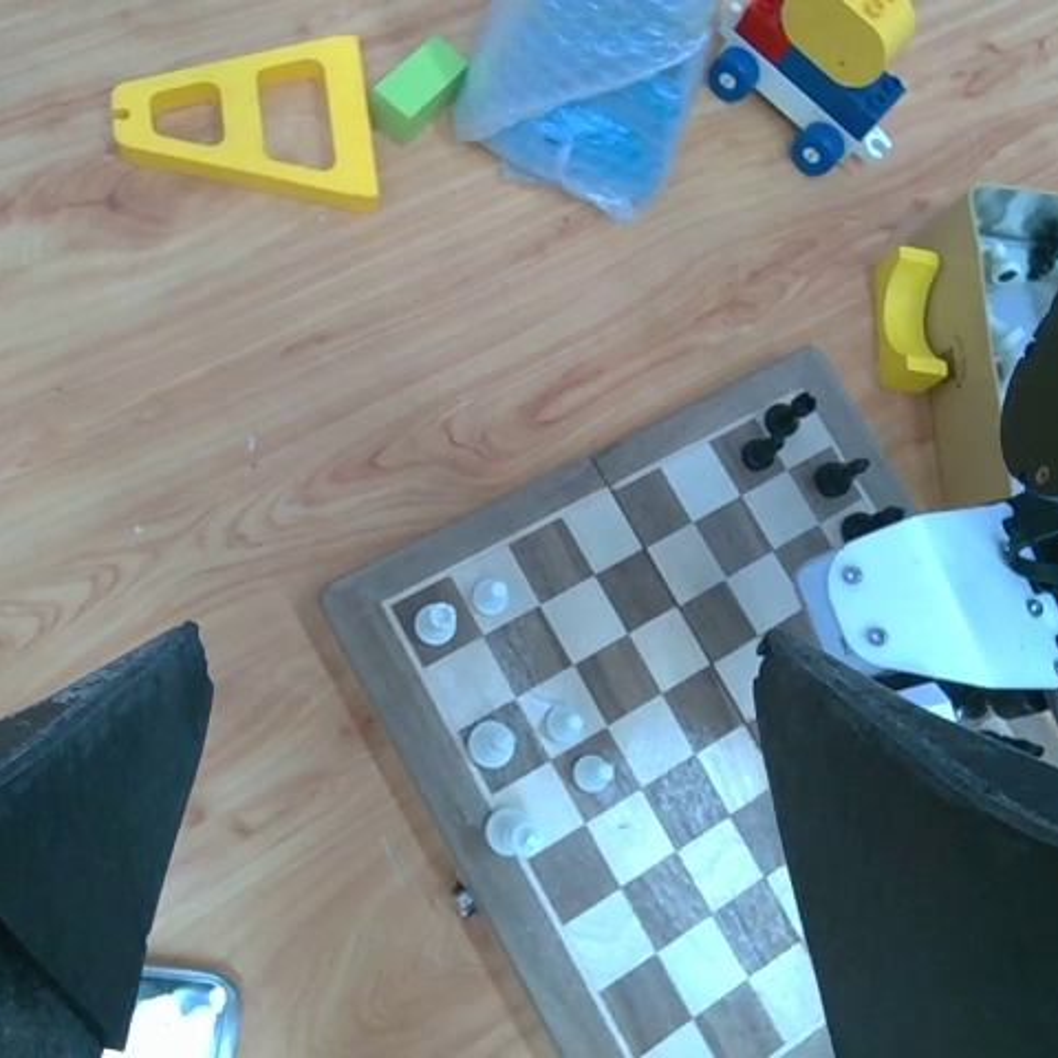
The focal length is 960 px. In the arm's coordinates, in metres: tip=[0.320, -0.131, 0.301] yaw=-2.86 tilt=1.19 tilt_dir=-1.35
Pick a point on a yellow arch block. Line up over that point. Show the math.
Yellow arch block: pixel (911, 369)
Where the gripper would land: (375, 762)
Gap right in the picture ≈ 0.270 m
Gap up in the picture ≈ 0.208 m
Picture right, in the arm's axes = (cos(yaw), sin(yaw)) = (cos(-2.86), sin(-2.86)) = (-0.961, -0.278)
Picture up, in the arm's axes = (-sin(yaw), cos(yaw)) = (0.278, -0.961)
Move = gap right × picture right + gap up × picture up = 0.270 × (-0.961, -0.278) + 0.208 × (0.278, -0.961) = (-0.202, -0.275) m
New position = tip + move = (0.320, -0.131) + (-0.202, -0.275) = (0.118, -0.406) m
Length of the move = √((-0.202)² + (-0.275)²) = 0.341 m
Lined up to begin with (within 0.02 m)? 0.341 ≥ 0.02, so no
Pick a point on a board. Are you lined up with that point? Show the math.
Board: pixel (646, 549)
Where the gripper would land: (375, 762)
Gap right in the picture ≈ 0.119 m
Gap up in the picture ≈ 0.099 m
Picture right, in the arm's axes = (cos(yaw), sin(yaw)) = (cos(-2.86), sin(-2.86)) = (-0.961, -0.278)
Picture up, in the arm's axes = (-sin(yaw), cos(yaw)) = (0.278, -0.961)
Move = gap right × picture right + gap up × picture up = 0.119 × (-0.961, -0.278) + 0.099 × (0.278, -0.961) = (-0.087, -0.128) m
New position = tip + move = (0.320, -0.131) + (-0.087, -0.128) = (0.233, -0.259) m
Length of the move = √((-0.087)² + (-0.128)²) = 0.155 m
Lined up (within 0.02 m)? 0.155 ≥ 0.02, so no
